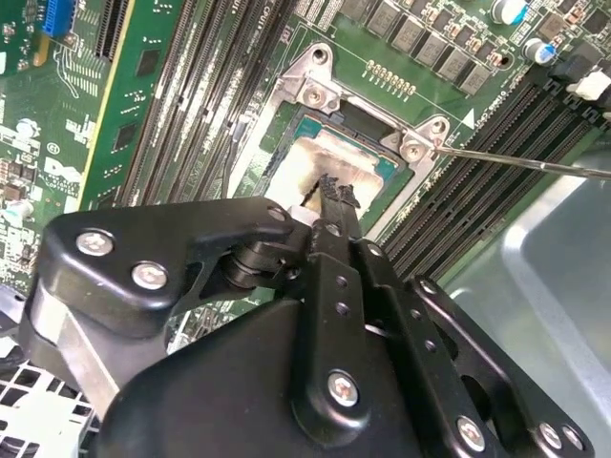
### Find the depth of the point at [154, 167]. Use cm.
16.3

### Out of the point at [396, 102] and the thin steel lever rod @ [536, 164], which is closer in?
thin steel lever rod @ [536, 164]

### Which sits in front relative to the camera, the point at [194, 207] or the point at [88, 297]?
point at [88, 297]

